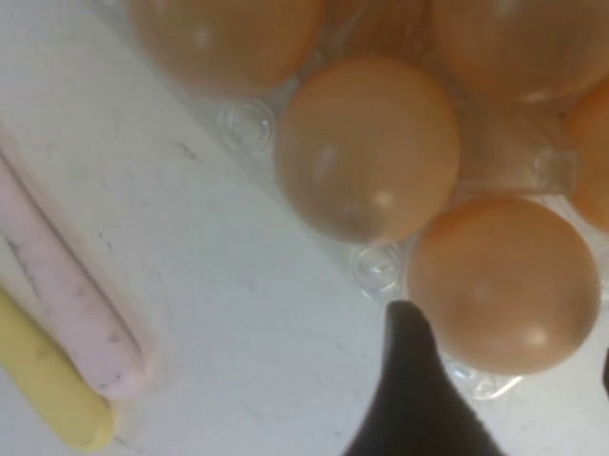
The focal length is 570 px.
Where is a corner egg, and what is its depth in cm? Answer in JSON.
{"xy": [504, 285], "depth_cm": 13.0}
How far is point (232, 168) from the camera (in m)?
0.185
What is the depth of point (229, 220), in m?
0.190
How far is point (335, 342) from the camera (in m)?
0.200
